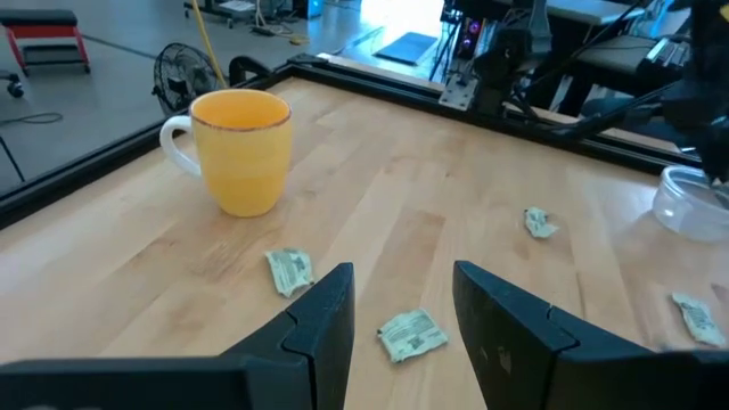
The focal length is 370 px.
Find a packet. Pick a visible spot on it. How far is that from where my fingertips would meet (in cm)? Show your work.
Where the fingertips would meet: at (401, 273), depth ≈ 11.0 cm
Packet: at (411, 335), depth ≈ 27.8 cm
Ahead = object depth − fingertip depth = 27.8 − 11.0 = 16.8 cm
Right of the fingertips ≈ 2.3 cm
Down from the fingertips ≈ 7.7 cm
Distance = √(ahead² + right² + down²) = √(16.8² + 2.3² + 7.7²) = 18.6 cm
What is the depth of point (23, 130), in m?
2.006
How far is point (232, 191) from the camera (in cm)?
33.7
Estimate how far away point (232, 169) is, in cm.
31.7
